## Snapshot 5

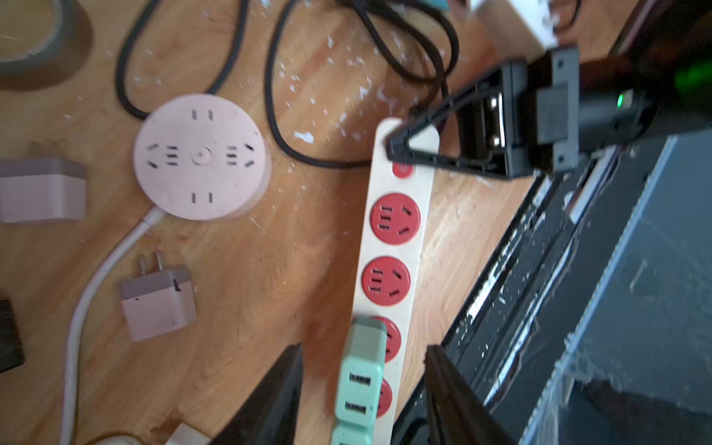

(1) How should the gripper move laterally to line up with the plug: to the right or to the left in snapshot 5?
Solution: left
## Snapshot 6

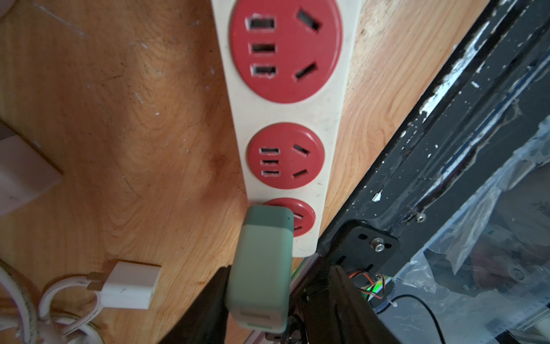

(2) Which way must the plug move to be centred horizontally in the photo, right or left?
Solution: right
